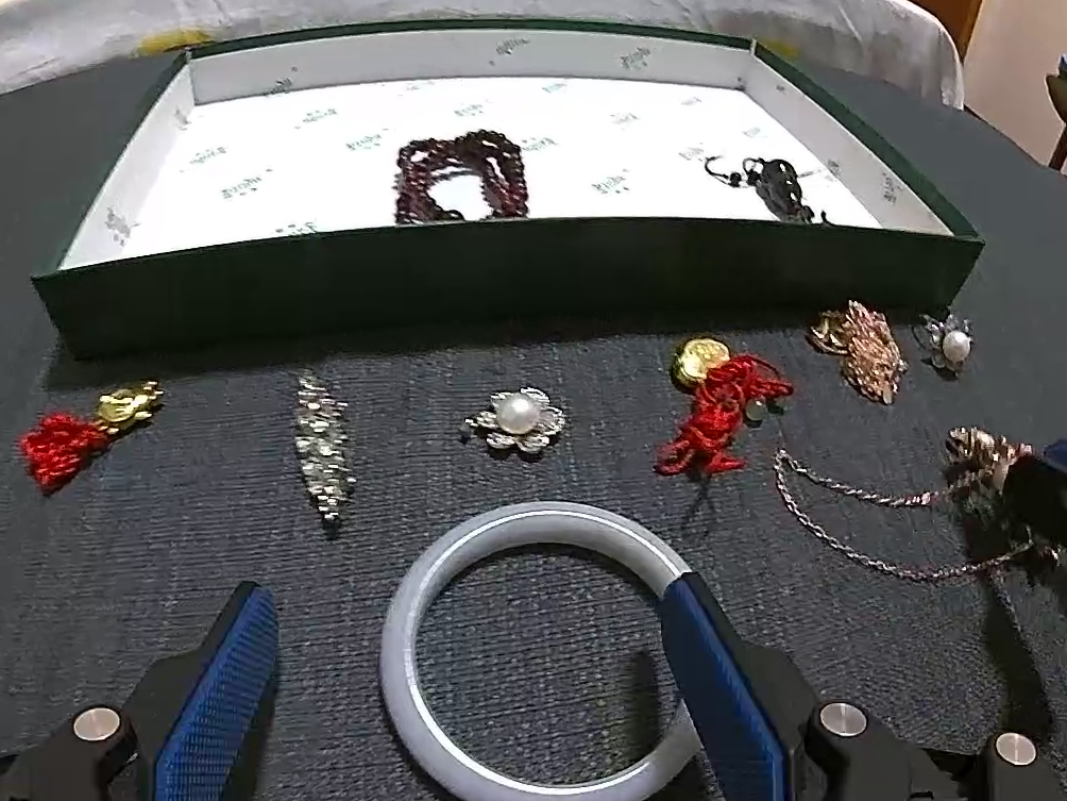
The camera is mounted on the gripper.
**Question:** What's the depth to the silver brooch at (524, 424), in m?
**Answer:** roughly 0.161 metres

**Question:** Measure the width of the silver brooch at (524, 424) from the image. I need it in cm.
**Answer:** roughly 2.0 centimetres

